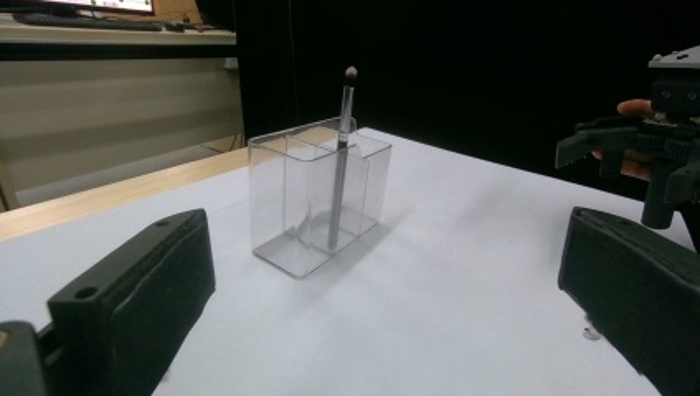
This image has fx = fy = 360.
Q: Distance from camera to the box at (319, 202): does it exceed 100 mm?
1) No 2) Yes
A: 2
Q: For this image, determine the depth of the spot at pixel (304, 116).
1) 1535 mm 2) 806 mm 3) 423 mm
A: 1
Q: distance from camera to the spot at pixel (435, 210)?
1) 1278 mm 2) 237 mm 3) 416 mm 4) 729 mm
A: 3
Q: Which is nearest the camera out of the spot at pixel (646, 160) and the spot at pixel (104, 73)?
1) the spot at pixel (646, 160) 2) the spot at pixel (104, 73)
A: 1
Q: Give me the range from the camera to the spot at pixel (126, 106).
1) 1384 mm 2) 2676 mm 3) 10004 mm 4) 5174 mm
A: 1
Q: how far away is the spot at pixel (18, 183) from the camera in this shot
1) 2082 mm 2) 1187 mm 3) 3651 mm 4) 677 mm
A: 2
